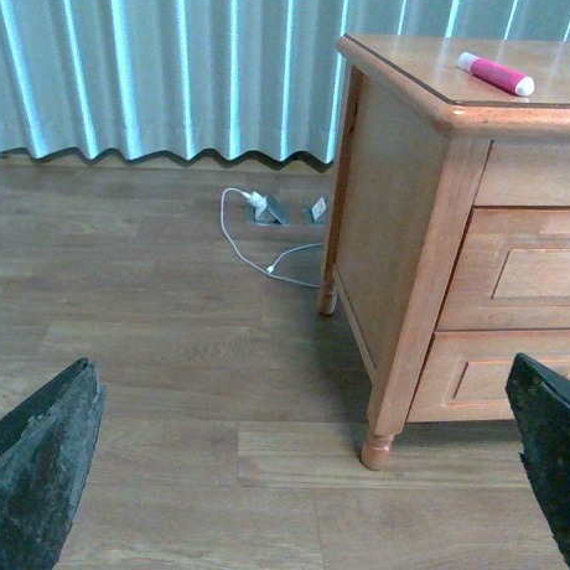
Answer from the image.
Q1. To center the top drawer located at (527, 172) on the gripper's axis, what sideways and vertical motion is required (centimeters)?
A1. 23.4 cm to the right, 6.4 cm down

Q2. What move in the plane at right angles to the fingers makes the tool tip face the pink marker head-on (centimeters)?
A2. 21.4 cm to the right, 0.7 cm up

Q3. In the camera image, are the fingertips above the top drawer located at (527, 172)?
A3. no

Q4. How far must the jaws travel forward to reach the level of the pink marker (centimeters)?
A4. 37.4 cm

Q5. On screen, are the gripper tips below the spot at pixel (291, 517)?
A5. no

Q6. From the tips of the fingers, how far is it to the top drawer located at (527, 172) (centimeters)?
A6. 41.8 cm

